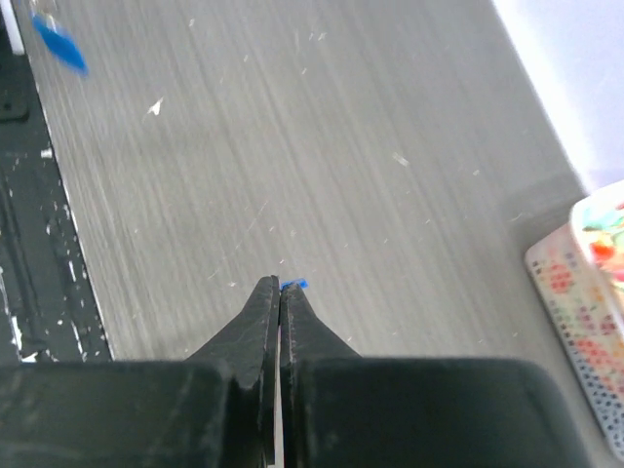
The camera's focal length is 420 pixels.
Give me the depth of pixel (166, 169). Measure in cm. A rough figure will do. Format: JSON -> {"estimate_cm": 40}
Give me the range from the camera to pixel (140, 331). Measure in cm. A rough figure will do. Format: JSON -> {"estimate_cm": 35}
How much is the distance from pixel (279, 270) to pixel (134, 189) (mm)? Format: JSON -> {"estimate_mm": 157}
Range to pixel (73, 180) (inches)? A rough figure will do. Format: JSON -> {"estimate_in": 14}
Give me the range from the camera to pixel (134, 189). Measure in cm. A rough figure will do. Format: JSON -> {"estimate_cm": 38}
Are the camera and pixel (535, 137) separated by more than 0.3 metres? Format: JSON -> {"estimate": true}
